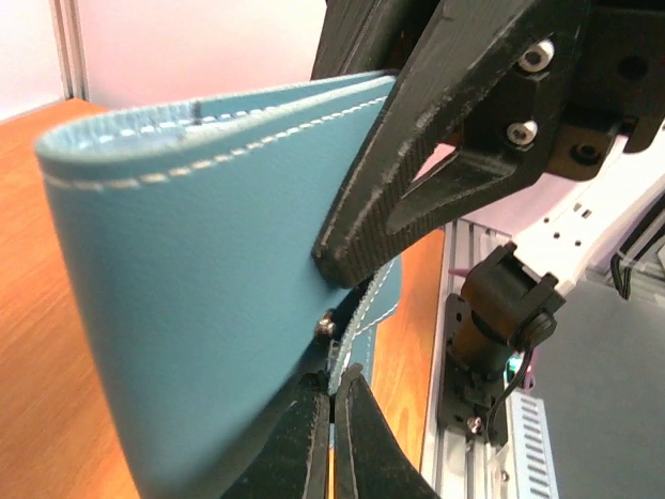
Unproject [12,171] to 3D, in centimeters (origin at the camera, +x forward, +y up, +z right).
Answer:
(55.3, 10.5, -43.1)

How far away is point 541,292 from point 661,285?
1.695 feet

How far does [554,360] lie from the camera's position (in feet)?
1.701

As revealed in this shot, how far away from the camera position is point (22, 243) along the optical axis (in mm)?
464

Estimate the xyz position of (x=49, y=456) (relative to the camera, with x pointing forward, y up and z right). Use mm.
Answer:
(314, -158, -215)

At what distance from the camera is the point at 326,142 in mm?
71

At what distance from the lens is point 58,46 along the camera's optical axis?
28.00 inches

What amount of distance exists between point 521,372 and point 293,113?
42.8 centimetres

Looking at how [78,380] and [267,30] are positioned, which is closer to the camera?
[78,380]

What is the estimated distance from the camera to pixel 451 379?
449mm

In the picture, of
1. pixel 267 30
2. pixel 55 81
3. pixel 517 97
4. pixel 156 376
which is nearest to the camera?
pixel 156 376

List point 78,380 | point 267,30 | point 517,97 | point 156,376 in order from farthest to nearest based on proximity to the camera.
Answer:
point 267,30, point 78,380, point 517,97, point 156,376

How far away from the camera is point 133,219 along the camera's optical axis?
0.046 meters

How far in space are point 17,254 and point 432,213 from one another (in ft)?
1.669

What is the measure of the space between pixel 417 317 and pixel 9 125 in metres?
0.672

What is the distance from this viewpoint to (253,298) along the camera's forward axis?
67 mm

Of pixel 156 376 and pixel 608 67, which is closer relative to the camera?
pixel 156 376

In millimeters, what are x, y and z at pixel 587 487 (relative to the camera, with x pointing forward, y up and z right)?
(398, -227, 243)

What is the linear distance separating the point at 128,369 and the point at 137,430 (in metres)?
0.015

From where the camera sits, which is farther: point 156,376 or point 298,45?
point 298,45

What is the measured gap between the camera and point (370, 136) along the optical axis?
0.081 metres

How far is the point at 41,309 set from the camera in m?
0.407

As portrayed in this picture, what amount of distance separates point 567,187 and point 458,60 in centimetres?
67.5
